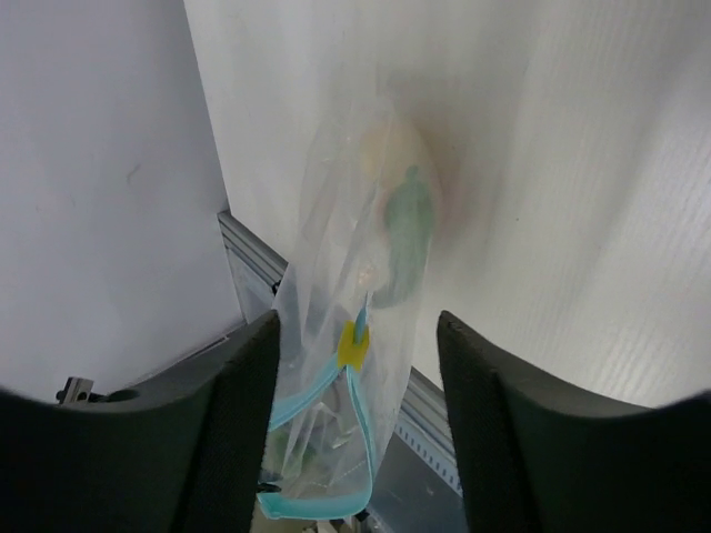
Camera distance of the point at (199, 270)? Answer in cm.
Somewhere near 84.4 cm.
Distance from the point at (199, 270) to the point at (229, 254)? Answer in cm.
Estimated: 6.8 cm.
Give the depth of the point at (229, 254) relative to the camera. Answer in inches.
The point at (229, 254) sits about 33.0 in away.
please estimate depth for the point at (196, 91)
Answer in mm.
That's 661 mm.
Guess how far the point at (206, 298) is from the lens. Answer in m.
Estimated at 0.892 m.
